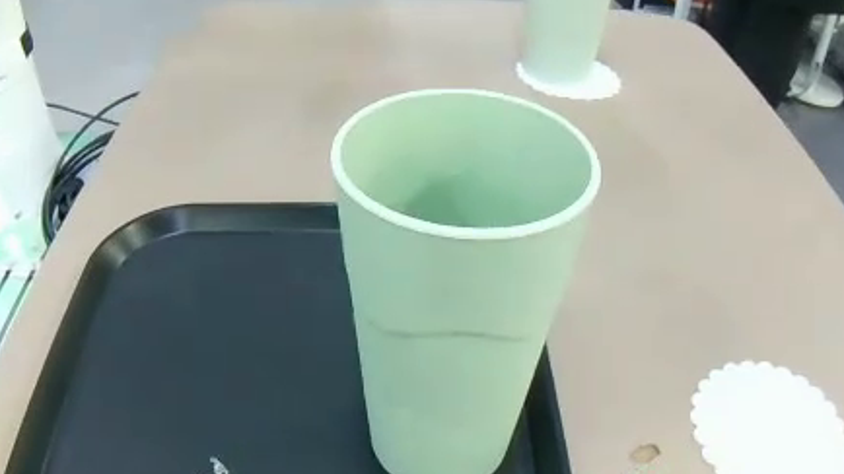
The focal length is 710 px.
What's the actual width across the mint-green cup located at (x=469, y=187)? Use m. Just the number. 0.073
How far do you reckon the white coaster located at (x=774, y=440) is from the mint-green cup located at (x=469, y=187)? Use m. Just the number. 0.212
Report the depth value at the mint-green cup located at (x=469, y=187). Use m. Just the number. 0.274
